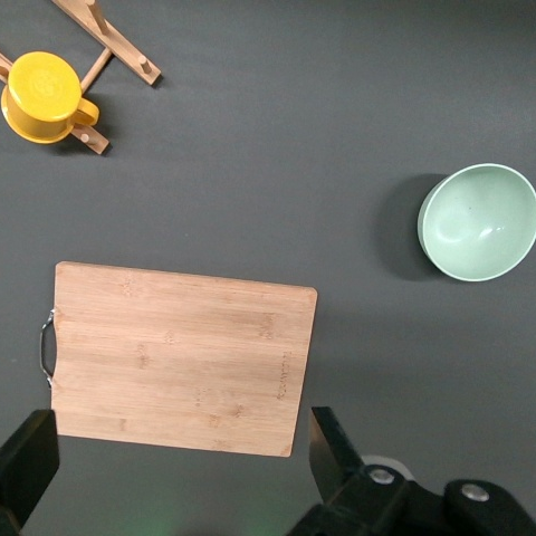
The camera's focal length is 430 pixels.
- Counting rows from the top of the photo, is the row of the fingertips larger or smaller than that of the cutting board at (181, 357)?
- Larger
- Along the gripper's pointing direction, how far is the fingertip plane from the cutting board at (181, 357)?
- About 39.2cm
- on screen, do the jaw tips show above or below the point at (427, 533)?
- Above
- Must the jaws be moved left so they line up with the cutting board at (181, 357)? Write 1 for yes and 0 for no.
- 1
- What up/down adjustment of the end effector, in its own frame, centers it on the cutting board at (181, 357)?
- Down by 8.3cm
